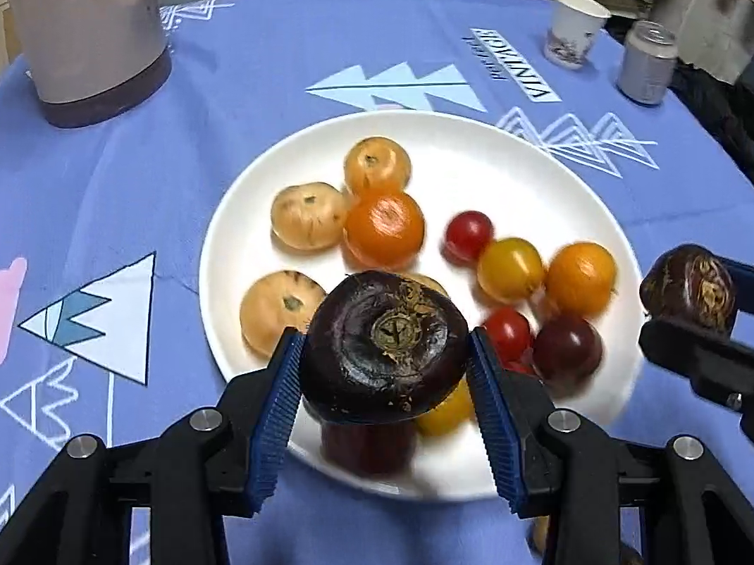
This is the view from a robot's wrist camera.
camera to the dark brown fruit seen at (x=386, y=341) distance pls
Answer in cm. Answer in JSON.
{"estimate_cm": 11.0}
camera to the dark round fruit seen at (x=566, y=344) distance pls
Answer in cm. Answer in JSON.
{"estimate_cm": 19.4}
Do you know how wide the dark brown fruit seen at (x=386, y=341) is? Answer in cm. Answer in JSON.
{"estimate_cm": 4.3}
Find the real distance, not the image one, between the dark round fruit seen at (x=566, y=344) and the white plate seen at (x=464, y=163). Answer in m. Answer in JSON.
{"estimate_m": 0.163}
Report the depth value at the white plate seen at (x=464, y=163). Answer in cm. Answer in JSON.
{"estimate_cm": 31.5}
